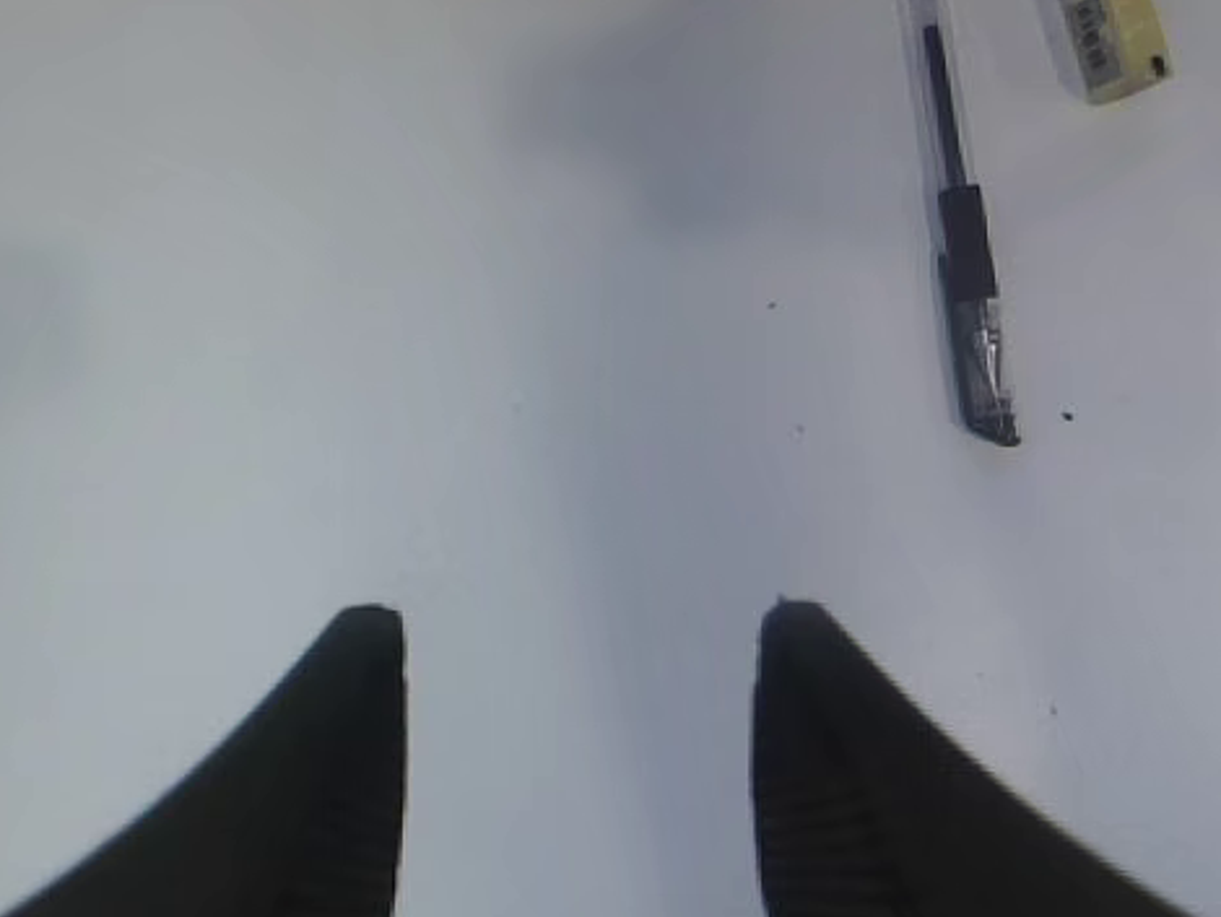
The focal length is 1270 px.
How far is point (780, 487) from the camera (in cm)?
32.9
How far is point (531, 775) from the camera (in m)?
0.32
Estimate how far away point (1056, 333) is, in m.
0.34
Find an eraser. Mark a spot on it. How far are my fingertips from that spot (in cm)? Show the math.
Where the fingertips would meet: pixel (581, 698), depth ≈ 12.0 cm
Eraser: pixel (1110, 24), depth ≈ 33.0 cm
Ahead = object depth − fingertip depth = 33.0 − 12.0 = 21.0 cm
Right of the fingertips ≈ 13.9 cm
Down from the fingertips ≈ -11.8 cm
Distance = √(ahead² + right² + down²) = √(21.0² + 13.9² + (-11.8)²) = 27.8 cm
